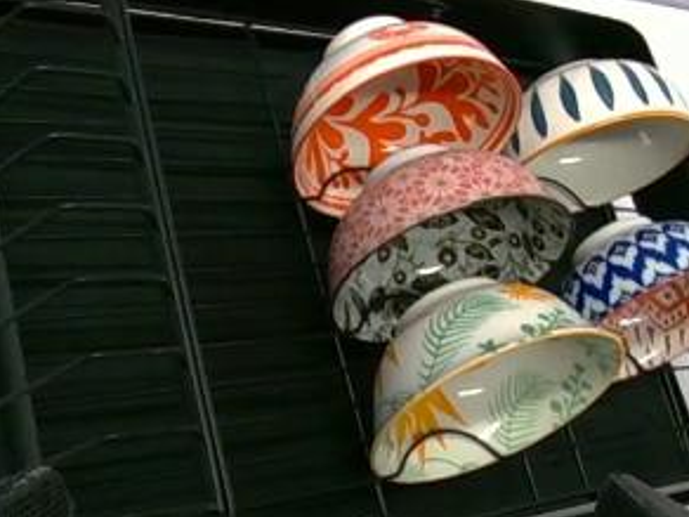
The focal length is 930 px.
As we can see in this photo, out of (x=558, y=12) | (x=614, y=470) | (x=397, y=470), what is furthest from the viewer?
(x=558, y=12)

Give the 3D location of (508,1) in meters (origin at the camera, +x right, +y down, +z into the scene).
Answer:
(0.095, -0.147, 0.554)

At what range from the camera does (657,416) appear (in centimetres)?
54.1

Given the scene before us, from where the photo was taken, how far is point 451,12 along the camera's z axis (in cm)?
53.6

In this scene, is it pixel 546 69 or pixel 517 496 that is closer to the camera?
pixel 517 496

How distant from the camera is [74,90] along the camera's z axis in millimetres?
453

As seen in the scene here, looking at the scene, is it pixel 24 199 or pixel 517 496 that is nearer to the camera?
pixel 24 199

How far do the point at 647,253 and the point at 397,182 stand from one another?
13.8 cm

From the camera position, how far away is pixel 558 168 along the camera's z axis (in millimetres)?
551

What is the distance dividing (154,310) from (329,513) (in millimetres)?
123

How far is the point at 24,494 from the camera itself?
12.9 cm

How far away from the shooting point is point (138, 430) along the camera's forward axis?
0.395 meters

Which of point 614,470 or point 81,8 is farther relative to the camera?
point 614,470

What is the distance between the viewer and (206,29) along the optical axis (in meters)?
0.490

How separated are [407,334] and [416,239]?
0.083 metres

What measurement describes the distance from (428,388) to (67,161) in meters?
0.201

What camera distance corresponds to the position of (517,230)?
0.459 meters

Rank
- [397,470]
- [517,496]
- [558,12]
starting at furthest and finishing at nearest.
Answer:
[558,12]
[517,496]
[397,470]

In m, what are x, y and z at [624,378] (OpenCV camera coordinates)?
(0.166, 0.072, 0.540)

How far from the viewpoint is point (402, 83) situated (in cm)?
48.7

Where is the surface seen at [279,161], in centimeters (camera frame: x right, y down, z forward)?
(-3.3, -4.9, 49.0)

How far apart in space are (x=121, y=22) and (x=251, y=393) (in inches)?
7.17

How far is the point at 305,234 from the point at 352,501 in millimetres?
137
